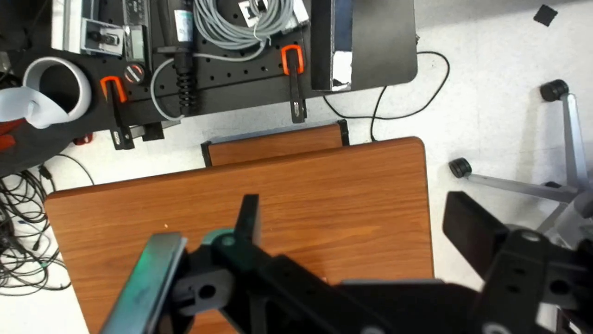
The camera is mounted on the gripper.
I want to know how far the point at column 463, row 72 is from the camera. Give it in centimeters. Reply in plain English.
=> Relative to the camera, the point at column 463, row 72 sits at a depth of 119.7 cm.
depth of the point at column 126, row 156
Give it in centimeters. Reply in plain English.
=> The camera is separated from the point at column 126, row 156 by 133.2 cm.
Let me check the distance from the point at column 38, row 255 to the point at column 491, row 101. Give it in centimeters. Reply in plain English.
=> The Euclidean distance from the point at column 38, row 255 to the point at column 491, row 101 measures 189.0 cm.
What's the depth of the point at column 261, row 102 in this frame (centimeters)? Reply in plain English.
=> The point at column 261, row 102 is at a depth of 51.7 cm.
